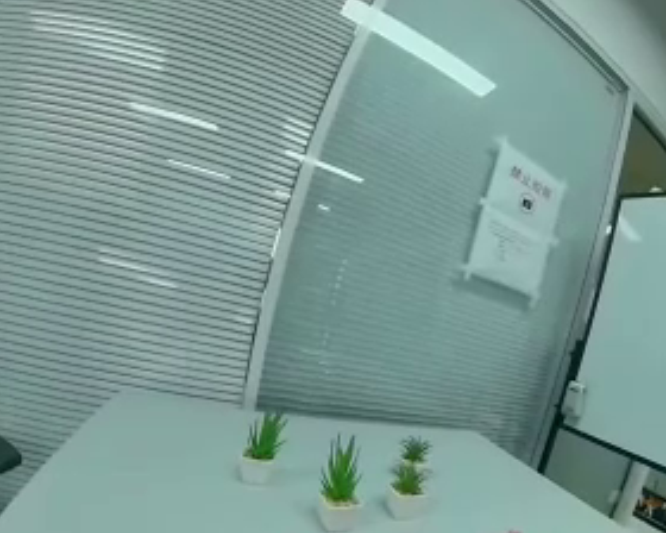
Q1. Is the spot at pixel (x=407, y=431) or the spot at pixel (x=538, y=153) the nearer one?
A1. spot at pixel (x=407, y=431)

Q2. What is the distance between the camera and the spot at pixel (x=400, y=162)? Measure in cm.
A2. 106.0

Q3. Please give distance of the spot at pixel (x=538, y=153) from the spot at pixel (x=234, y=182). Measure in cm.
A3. 99.1

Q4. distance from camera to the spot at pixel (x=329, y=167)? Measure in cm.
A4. 101.9

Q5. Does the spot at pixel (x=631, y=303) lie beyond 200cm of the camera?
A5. No.

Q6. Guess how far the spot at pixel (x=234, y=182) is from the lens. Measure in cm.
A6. 96.3

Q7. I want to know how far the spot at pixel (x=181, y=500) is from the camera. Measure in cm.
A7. 43.9

